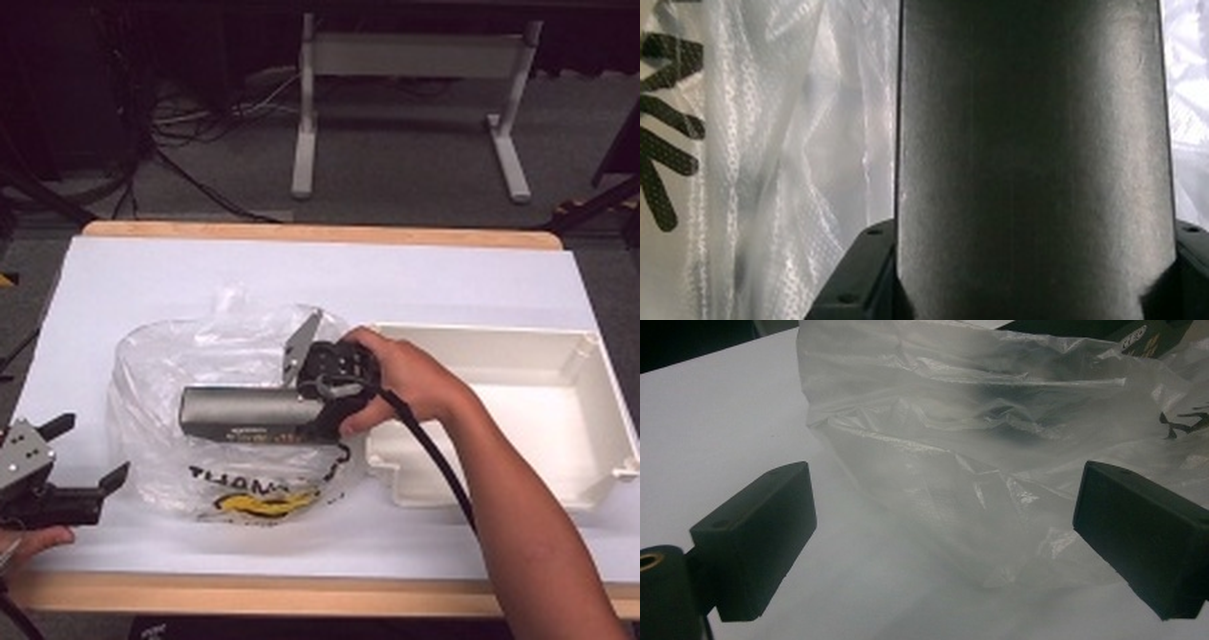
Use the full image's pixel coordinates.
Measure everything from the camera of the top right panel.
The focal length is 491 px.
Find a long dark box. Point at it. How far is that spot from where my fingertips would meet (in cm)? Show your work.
Where the fingertips would meet: pixel (1026, 246), depth ≈ 11.2 cm
Long dark box: pixel (1029, 220), depth ≈ 7.9 cm
Ahead = object depth - fingertip depth = 7.9 - 11.2 = -3.3 cm
Right of the fingertips ≈ -0.2 cm
Down from the fingertips ≈ -0.6 cm
Straight-line distance = √(ahead² + right² + down²) = √((-3.3)² + (-0.2)² + (-0.6)²) = 3.4 cm
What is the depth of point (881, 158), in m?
0.137
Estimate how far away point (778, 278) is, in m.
0.125
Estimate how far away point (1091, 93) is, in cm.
8.3
